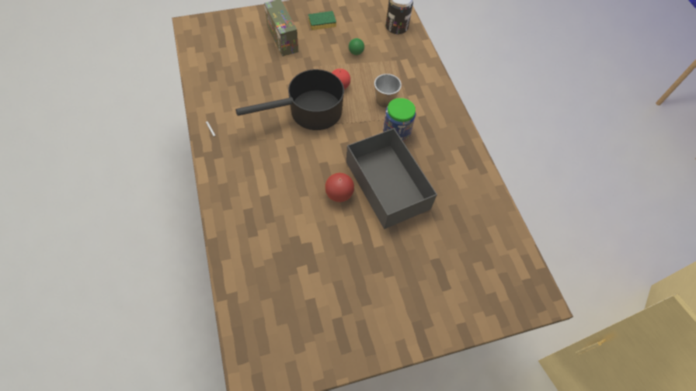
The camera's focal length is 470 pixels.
distance from the cup near (386, 86) to the sponge near (321, 20) is roughly 0.38 m
The range from the camera to the cup near (386, 86) is 1.53 m.
In camera coordinates, the bin near (390, 178) has a depth of 1.39 m.
